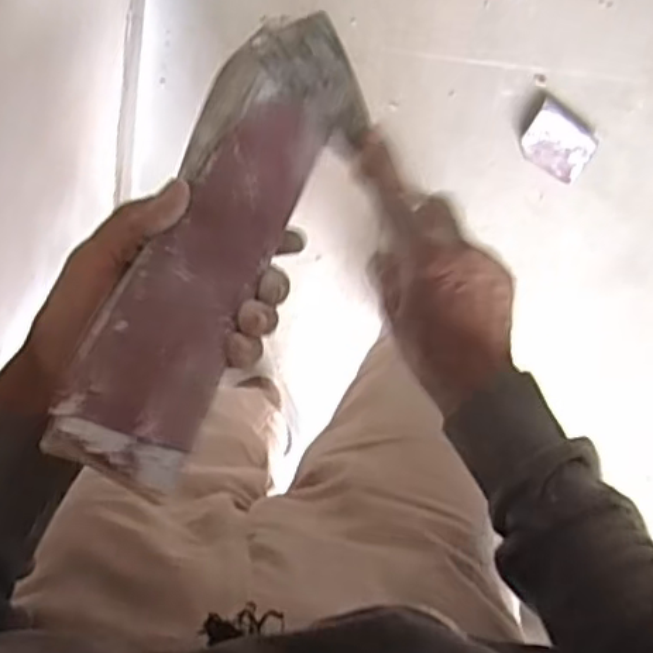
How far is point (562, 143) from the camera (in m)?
1.15
